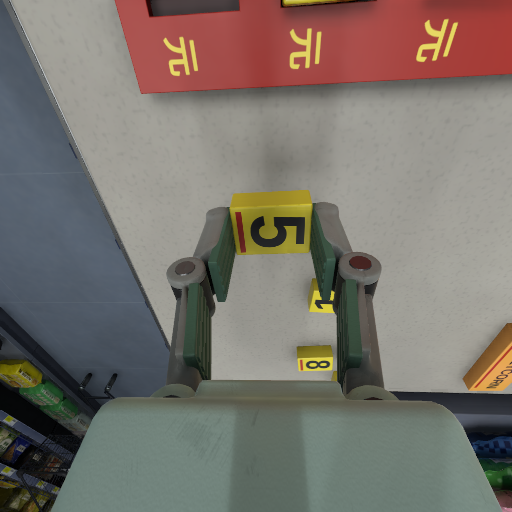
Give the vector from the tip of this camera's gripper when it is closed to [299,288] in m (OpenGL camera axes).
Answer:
(0.033, -0.038, -0.122)

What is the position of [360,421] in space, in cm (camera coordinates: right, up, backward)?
(1.9, -3.0, -4.9)

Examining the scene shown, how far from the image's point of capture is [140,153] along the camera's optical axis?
181mm

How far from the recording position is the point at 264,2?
12.0cm

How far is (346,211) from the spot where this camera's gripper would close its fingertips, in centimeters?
9.2

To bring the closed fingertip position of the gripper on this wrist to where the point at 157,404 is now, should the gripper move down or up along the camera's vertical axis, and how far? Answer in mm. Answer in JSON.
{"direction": "down", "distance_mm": 37}

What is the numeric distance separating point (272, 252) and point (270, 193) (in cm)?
3.1

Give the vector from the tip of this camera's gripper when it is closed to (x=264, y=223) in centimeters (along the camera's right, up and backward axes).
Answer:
(-0.4, 0.8, 0.0)

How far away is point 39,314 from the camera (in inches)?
68.35

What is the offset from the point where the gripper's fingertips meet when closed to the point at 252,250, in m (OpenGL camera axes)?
(-0.010, -0.005, -0.012)

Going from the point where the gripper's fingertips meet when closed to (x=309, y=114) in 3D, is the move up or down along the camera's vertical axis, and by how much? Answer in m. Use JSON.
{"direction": "up", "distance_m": 0.076}

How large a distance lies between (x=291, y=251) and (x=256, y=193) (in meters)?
0.036

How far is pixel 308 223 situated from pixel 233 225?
3.7cm

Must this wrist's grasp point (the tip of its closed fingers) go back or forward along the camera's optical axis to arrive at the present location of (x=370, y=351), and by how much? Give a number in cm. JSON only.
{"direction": "back", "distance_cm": 6.0}

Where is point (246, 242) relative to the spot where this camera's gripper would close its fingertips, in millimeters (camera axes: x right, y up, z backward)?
(-13, -1, -8)

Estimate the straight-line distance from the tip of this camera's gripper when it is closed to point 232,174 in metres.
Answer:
0.075

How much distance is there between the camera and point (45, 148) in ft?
3.405

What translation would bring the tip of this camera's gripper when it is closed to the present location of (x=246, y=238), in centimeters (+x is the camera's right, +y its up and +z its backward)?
(-1.3, 0.1, -0.7)

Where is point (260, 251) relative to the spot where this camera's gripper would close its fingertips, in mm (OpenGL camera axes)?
(-5, -5, -12)

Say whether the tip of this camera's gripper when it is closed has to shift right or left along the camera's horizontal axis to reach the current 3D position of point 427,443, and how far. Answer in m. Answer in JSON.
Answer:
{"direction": "right", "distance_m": 0.021}
